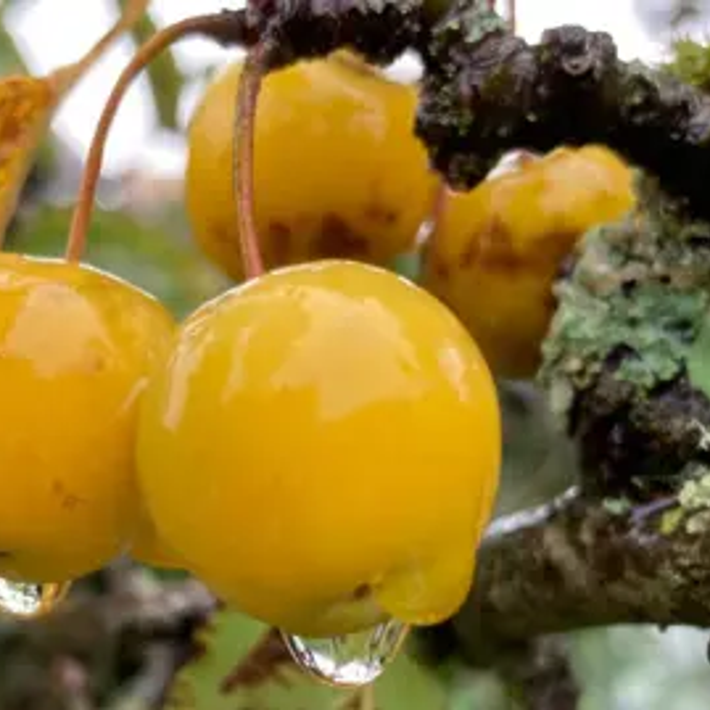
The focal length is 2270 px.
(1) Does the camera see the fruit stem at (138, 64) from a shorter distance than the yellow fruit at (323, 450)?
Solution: no
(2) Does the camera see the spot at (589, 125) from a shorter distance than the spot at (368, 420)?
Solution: no
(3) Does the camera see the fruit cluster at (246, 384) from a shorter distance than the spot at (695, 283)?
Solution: yes
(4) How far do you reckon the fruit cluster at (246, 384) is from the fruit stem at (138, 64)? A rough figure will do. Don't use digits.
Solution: three centimetres
